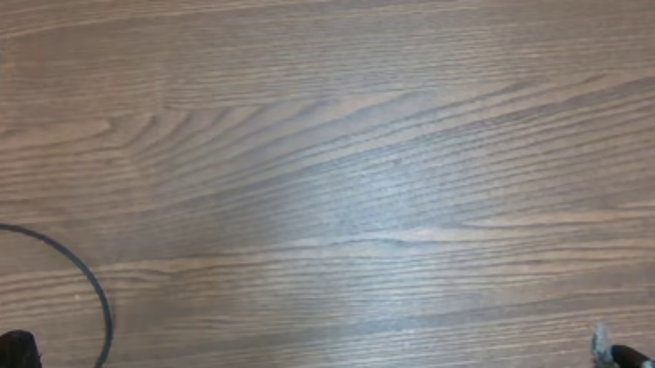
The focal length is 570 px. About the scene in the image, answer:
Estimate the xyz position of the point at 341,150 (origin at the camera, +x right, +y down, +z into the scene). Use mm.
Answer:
(12, -29, 490)

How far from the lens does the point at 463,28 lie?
20.18 inches

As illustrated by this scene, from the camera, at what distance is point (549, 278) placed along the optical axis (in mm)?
486

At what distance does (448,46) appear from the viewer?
0.509 meters

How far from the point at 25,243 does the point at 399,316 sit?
313 millimetres

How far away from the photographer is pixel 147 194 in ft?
1.556

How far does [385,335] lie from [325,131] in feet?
0.585

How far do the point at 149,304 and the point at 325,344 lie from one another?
147 mm

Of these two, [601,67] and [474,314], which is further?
[601,67]

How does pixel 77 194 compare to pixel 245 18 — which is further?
pixel 245 18

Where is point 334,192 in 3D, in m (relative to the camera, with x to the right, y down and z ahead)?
(0.006, 0.007, 0.484)

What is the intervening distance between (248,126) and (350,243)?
0.132m

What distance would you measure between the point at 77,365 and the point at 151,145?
18.6 centimetres

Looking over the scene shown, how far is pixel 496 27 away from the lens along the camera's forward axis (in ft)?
1.689

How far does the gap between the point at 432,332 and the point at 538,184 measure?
15.9cm

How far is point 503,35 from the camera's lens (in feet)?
1.686

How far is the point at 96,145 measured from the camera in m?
0.477

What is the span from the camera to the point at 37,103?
47.9cm

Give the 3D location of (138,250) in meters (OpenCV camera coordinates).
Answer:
(-0.155, 0.054, 0.468)

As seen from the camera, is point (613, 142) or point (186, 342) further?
point (613, 142)

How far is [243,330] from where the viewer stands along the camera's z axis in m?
0.465
